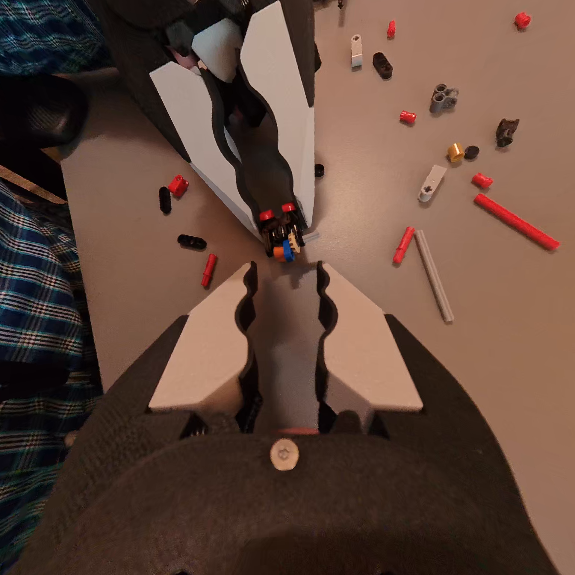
Input: Relative to the camera, is point (484,55) nearer than point (73,19)? Reply YES or NO.
Output: YES
Input: What's the distance from my viewpoint to point (365,98)?
Output: About 7.1 in
Input: Is the distance from the camera to point (246,45) greater than the distance to point (243,249)? Reply YES or NO.
Output: NO
Input: How far does the camera sit from point (29,438)?
Output: About 5.8 in
